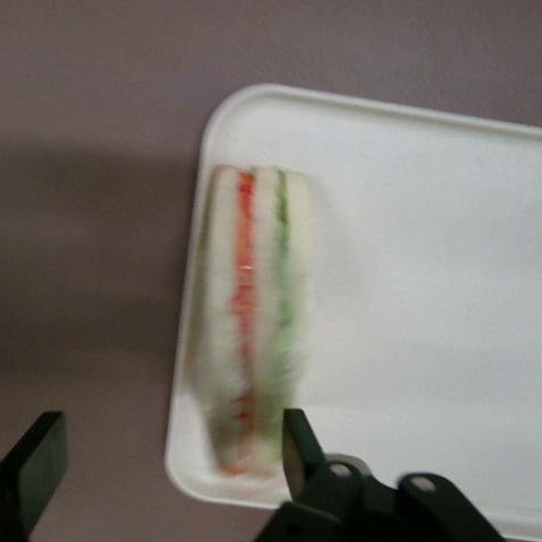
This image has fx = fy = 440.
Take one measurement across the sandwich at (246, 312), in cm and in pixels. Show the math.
True size ≈ 14.0 cm
Edge pixels: (235, 474), (256, 168)
Size in the image = √((256 − 235)² + (474 − 168)²) = 307 px
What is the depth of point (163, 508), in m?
0.319
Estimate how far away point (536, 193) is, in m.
0.245
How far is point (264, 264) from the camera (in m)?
0.179
